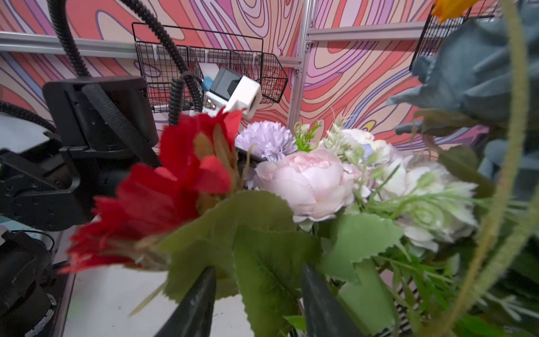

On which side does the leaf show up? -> Right.
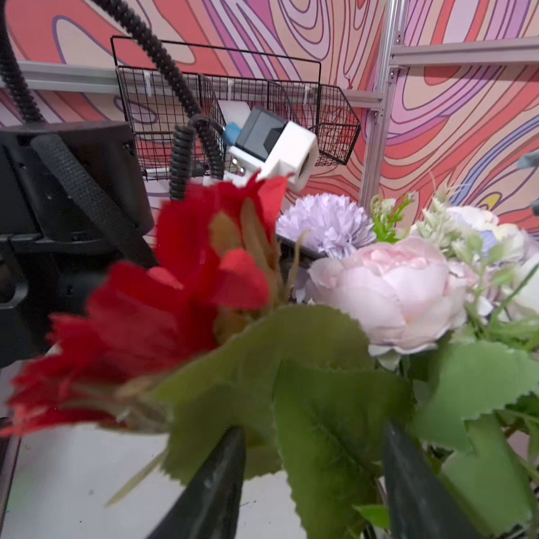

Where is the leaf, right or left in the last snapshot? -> Right.
